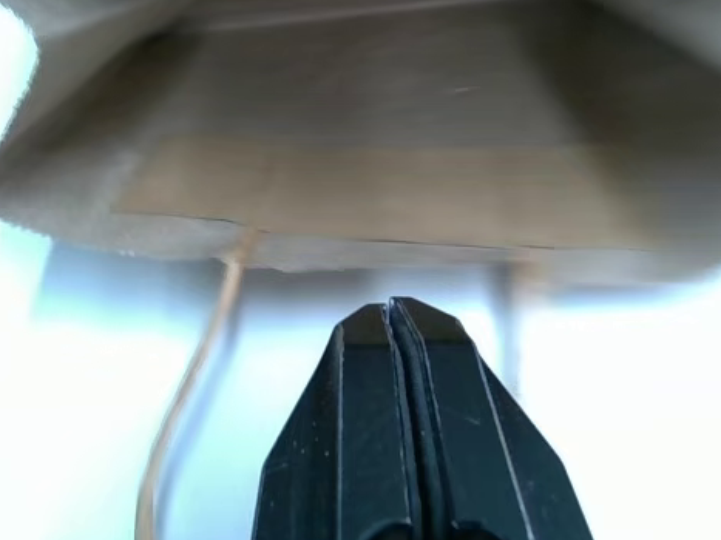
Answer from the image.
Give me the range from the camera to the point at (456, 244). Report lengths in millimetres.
133 mm
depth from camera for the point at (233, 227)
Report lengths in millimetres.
134 mm
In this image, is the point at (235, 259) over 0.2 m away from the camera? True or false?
False
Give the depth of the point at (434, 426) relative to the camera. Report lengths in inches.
2.5 in
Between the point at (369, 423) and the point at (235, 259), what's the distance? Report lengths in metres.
0.076 m
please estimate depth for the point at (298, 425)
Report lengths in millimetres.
67 mm
